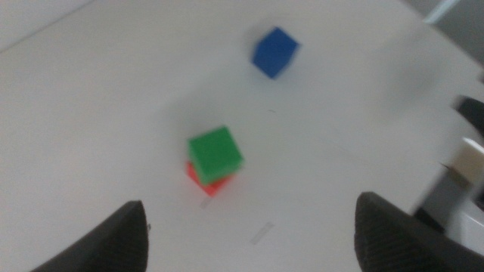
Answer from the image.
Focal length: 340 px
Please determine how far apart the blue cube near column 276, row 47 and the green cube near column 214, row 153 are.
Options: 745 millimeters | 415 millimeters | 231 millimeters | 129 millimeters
231 millimeters

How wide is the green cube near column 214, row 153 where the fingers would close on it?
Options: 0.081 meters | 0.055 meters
0.055 meters

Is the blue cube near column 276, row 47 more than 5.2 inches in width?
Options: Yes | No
No

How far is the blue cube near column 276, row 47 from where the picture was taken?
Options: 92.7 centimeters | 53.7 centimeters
53.7 centimeters

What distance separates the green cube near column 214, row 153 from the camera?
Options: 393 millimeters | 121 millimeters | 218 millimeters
393 millimeters

